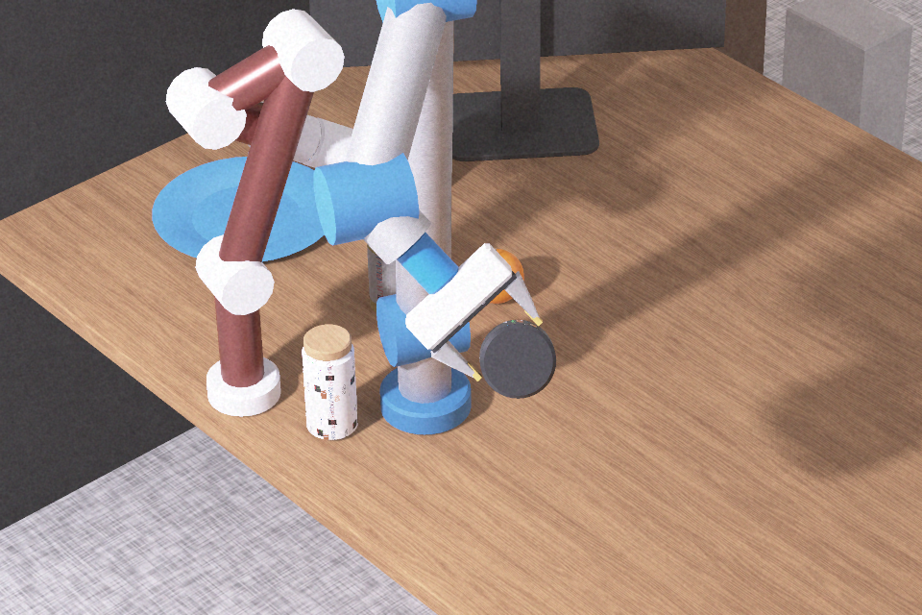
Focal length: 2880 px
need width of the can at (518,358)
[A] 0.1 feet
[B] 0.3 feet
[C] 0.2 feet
B
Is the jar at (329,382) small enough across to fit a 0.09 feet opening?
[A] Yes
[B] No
B
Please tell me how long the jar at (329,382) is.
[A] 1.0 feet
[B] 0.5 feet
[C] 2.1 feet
B
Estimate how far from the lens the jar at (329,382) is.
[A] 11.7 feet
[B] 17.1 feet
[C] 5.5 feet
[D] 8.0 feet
A
